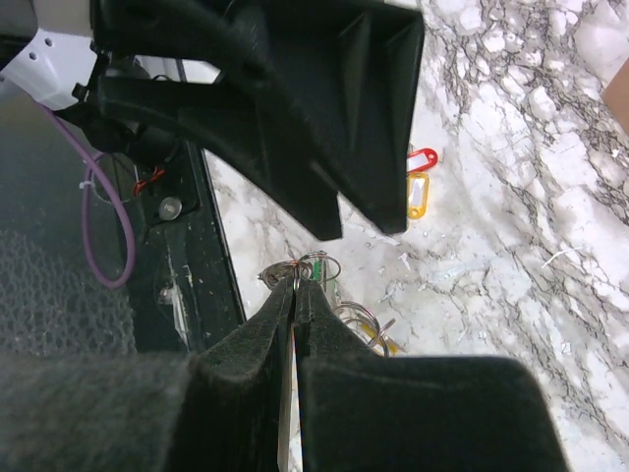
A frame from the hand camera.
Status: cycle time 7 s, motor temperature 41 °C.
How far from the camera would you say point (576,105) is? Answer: ~386 mm
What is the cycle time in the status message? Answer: The cycle time is 7 s.
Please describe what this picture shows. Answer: Black gripper jaws reach over a white and grey marbled surface with thin wires and red and yellow tags on it, while another black gripper and a purple cable are at the upper left.
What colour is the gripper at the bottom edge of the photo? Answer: The gripper at the bottom edge is black.
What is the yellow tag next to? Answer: The red tag
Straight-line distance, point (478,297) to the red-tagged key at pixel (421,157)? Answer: ~153 mm
